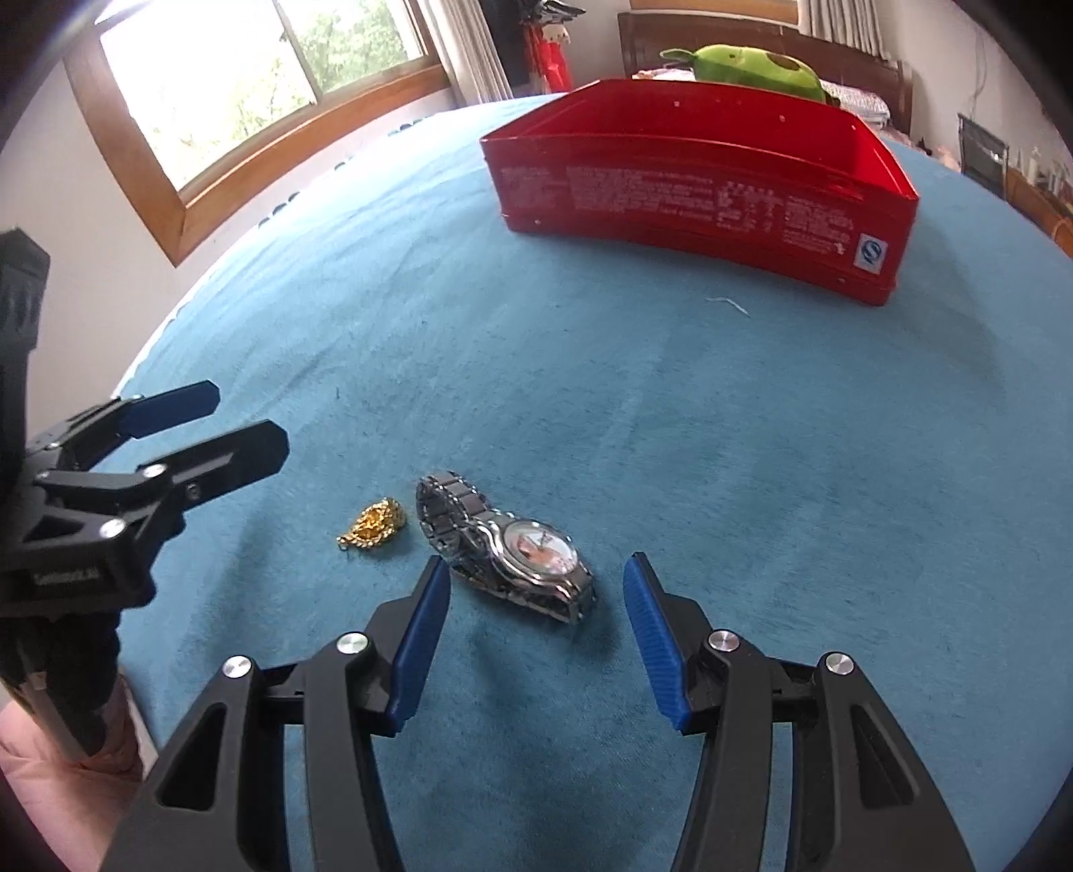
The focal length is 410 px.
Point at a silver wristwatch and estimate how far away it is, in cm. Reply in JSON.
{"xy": [523, 561], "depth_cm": 11.8}
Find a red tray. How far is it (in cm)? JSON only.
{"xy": [765, 180], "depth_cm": 13.7}
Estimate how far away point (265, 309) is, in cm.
28.4
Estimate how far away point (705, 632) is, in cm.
8.0
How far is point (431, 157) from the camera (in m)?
0.404
